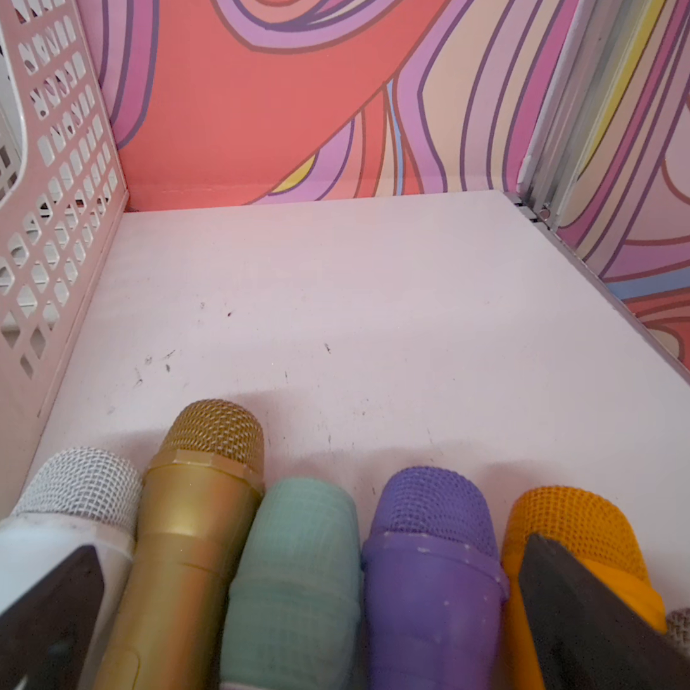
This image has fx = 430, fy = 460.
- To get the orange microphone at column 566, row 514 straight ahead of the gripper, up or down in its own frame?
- Move down.
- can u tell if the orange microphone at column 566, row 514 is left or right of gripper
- The answer is right.
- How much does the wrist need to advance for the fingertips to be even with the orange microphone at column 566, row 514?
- Approx. 4.4 cm.
